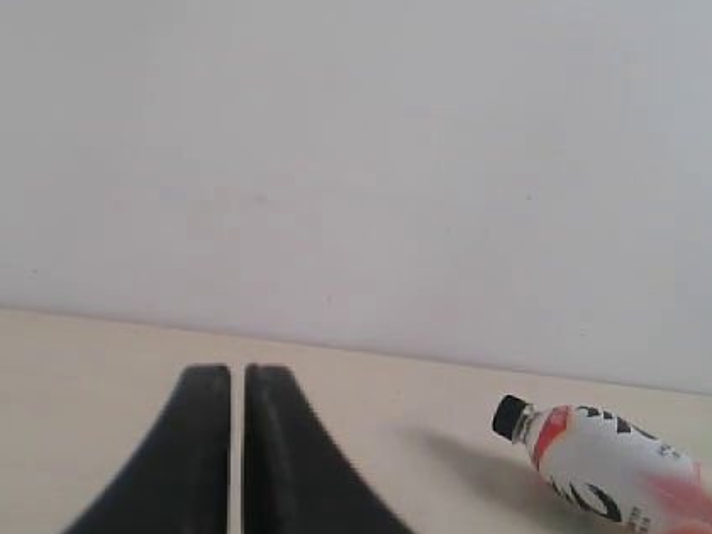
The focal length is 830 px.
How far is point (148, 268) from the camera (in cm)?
69.7
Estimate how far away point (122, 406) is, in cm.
58.0
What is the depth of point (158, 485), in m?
0.083
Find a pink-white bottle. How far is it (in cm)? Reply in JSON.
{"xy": [639, 485], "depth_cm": 53.3}
